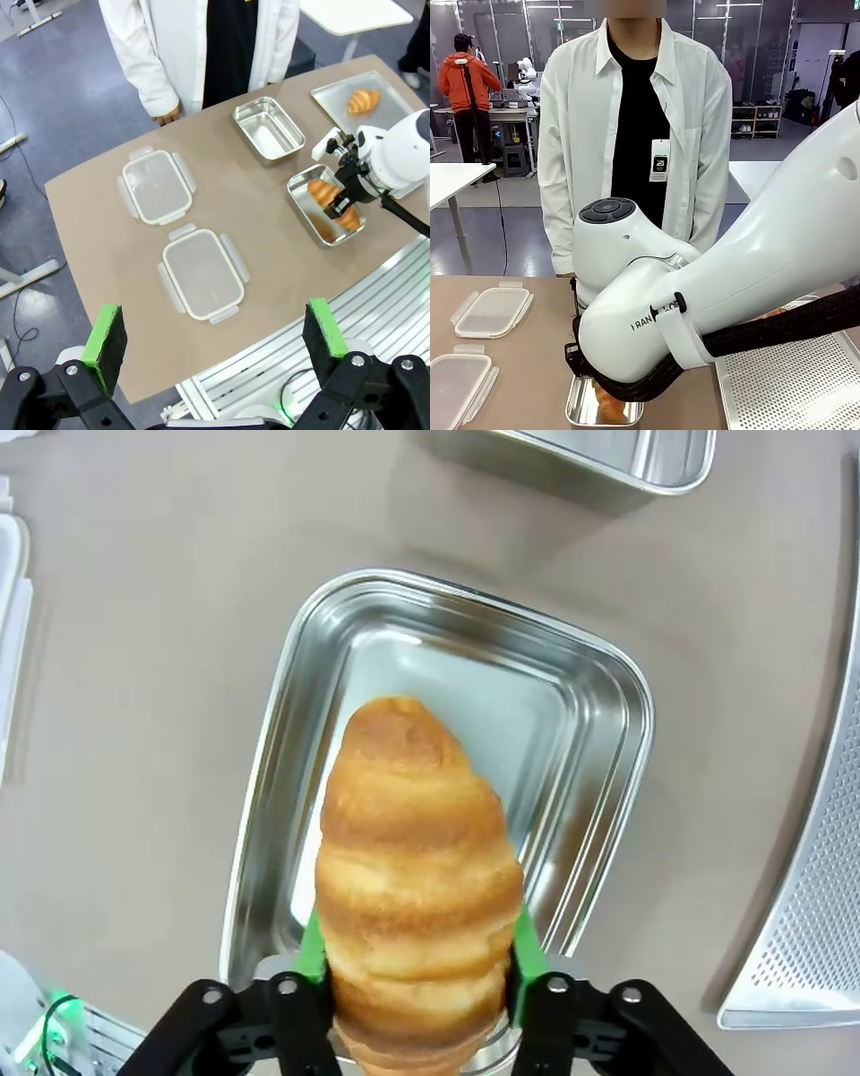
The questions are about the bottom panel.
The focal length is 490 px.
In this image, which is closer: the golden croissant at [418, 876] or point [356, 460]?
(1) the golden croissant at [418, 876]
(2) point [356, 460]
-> (1) the golden croissant at [418, 876]
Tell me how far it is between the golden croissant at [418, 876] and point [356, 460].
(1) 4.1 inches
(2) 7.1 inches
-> (2) 7.1 inches
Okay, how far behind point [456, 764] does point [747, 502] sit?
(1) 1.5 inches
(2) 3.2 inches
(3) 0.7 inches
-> (2) 3.2 inches
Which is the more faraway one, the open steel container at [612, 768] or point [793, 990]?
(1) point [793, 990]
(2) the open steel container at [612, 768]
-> (1) point [793, 990]
